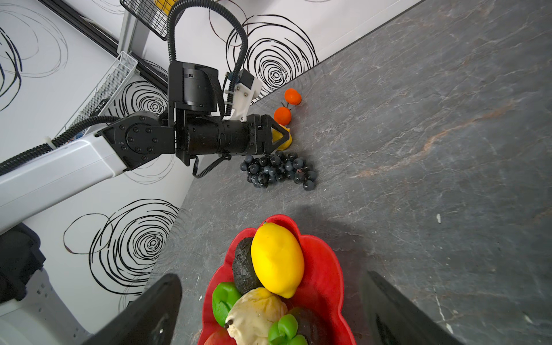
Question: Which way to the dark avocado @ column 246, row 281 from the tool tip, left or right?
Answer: Confirmed: left.

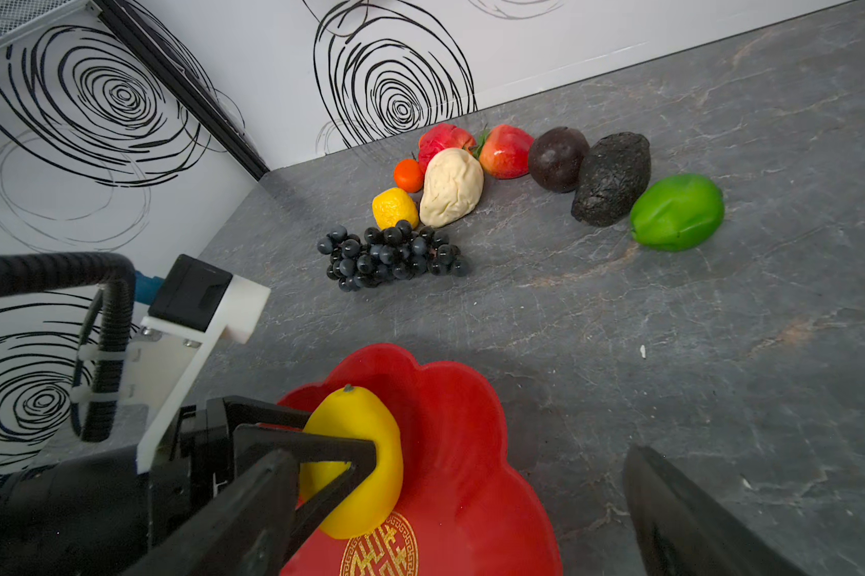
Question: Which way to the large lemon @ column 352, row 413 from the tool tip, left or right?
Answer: Confirmed: left.

